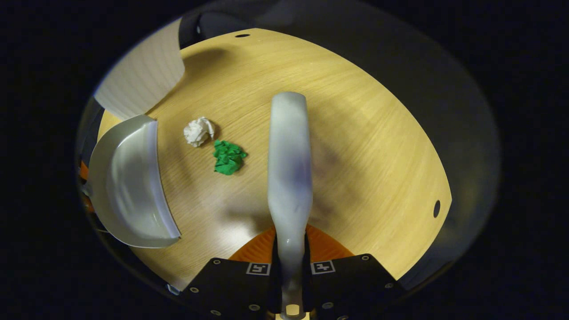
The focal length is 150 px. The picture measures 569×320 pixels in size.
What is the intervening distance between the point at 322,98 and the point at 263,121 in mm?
102

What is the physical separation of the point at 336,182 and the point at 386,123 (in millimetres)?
166

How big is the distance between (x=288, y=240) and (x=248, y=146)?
0.123 m

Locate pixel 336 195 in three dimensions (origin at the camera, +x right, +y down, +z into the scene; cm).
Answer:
(6.2, 4.4, 16.1)

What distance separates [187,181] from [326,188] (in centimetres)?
17.1

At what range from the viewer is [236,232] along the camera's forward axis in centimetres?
14.1

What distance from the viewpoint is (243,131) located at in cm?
16.6

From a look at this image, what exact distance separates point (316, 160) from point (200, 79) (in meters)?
0.256

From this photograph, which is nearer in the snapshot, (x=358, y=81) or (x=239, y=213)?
(x=239, y=213)

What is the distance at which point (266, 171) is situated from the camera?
6.27 inches

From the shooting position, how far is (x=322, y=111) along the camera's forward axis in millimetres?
186

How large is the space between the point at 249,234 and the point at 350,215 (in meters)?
0.125

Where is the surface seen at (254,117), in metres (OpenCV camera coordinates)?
(-0.040, -0.068, 0.172)

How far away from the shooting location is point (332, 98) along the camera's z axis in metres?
0.195

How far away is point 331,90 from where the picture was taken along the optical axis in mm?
199

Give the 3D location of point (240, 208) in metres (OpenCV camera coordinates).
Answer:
(-0.050, 0.057, 0.148)

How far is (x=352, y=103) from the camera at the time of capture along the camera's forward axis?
0.650ft

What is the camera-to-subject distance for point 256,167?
159 millimetres

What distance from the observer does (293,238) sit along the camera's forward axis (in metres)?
0.092

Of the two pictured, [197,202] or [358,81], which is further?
[358,81]
